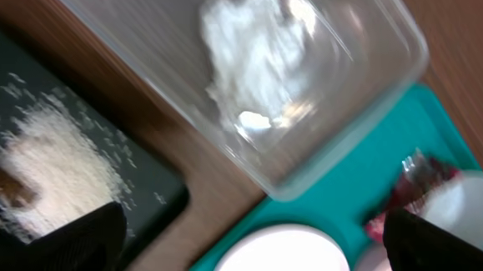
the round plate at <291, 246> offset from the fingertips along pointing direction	17.1 centimetres
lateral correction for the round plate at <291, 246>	4.6 centimetres to the right
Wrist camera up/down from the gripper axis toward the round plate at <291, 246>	Down
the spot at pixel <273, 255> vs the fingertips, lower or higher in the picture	Lower
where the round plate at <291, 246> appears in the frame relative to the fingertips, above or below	Below
